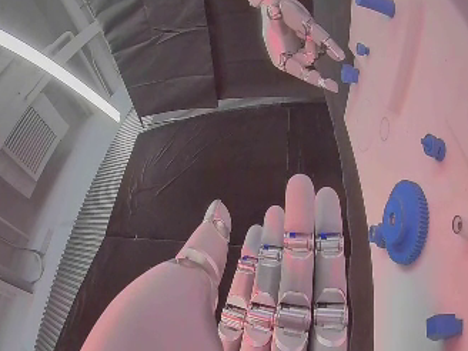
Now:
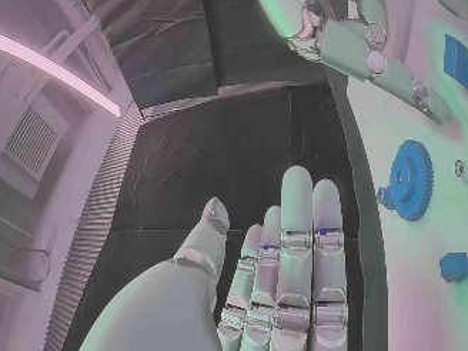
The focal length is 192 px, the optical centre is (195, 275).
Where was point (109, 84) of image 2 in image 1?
[110, 89]
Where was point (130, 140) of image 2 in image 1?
[129, 146]
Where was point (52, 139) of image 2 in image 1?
[51, 139]
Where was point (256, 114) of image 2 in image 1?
[254, 129]
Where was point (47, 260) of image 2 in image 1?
[41, 261]
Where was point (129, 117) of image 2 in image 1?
[128, 123]
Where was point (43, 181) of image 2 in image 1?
[40, 182]
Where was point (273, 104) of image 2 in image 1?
[271, 120]
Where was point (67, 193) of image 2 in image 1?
[64, 195]
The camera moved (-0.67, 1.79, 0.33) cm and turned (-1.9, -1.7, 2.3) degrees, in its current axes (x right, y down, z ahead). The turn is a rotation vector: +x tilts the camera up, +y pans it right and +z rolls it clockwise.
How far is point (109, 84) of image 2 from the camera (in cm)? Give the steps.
In image 1: (110, 89)
Lens distortion: too large to triangulate
Depth by eye ≈ 201.8 cm
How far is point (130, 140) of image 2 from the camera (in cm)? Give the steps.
In image 1: (129, 146)
Lens distortion: too large to triangulate
Depth by eye ≈ 148.6 cm
